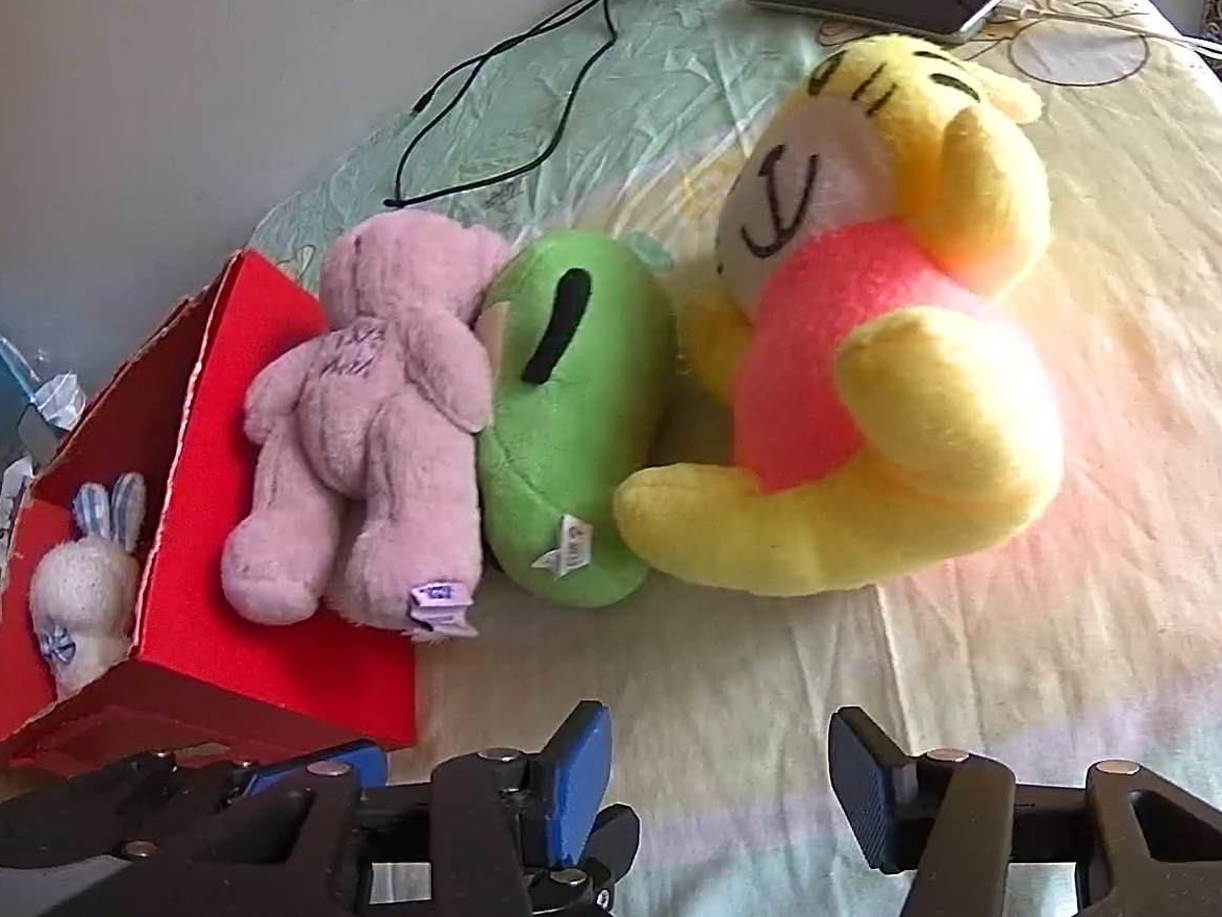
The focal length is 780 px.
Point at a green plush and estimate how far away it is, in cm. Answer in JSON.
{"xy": [576, 321], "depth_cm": 22.2}
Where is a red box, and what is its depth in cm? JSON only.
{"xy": [200, 673], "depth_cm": 20.8}
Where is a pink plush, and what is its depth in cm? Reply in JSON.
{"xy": [374, 415], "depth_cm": 22.5}
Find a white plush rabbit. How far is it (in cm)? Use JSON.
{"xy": [84, 584], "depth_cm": 32.8}
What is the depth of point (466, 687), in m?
0.289
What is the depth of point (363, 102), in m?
0.578
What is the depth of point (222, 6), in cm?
45.0
